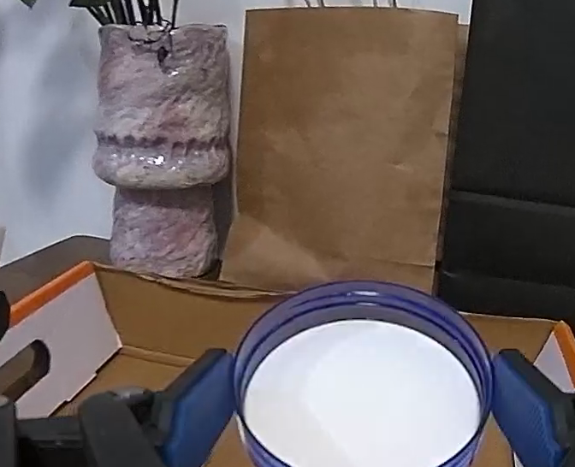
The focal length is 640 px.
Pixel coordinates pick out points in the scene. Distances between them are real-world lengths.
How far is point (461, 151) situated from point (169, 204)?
276 millimetres

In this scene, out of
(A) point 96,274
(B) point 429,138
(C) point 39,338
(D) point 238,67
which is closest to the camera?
(C) point 39,338

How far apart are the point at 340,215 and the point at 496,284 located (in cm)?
15.2

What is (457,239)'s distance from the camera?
0.486 metres

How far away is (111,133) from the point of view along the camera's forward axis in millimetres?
565

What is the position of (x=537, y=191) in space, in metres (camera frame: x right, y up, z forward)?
(0.189, 0.032, 0.455)

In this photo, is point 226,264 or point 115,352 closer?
point 115,352

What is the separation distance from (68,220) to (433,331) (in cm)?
70.1

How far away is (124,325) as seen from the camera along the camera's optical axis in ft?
1.507

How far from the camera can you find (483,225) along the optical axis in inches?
18.69

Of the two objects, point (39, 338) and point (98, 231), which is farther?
point (98, 231)

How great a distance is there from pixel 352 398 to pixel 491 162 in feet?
1.171

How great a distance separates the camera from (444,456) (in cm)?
13.5

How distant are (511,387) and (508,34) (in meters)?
0.385

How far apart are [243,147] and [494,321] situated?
31.9 centimetres

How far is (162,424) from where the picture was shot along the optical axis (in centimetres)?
10.2

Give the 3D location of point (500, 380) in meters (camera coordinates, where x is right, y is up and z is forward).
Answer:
(0.045, -0.032, 0.127)

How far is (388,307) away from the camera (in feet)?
0.538

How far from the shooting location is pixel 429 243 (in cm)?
53.3

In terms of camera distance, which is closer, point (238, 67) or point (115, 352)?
point (115, 352)

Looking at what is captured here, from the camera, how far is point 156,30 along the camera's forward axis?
1.724 ft

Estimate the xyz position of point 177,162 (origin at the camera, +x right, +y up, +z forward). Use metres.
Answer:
(-0.100, 0.063, 0.569)

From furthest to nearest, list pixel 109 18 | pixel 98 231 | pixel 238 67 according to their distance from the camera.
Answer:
pixel 98 231
pixel 238 67
pixel 109 18
